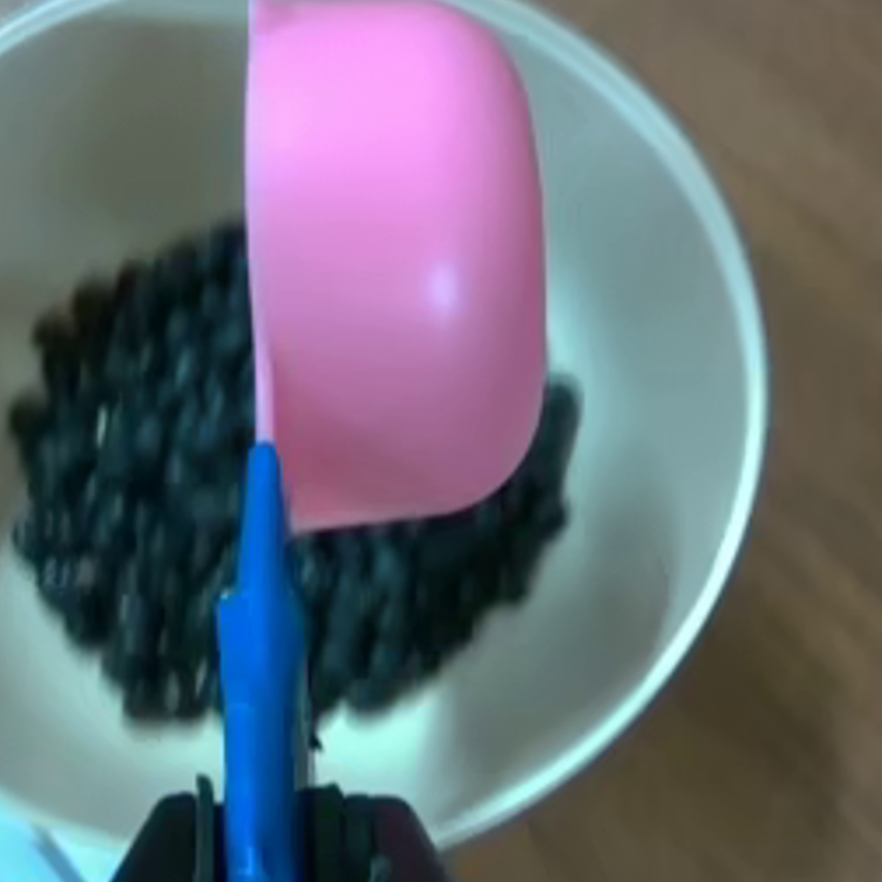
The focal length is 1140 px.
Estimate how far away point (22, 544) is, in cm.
24.3
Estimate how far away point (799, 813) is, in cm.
25.6
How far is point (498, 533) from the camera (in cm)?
23.3
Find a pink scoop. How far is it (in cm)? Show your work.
Location: (393, 211)
Opposite edges: (249, 266), (542, 250)
Apparent span = √((542 − 249)² + (266 − 250)²) = 293 px
Physical span ≈ 3.3 cm
Depth = focal length × physical span ÷ apparent span = 1140 × 3.3 ÷ 293 = 12.8 cm
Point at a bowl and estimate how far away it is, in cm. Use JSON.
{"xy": [50, 162], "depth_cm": 23.8}
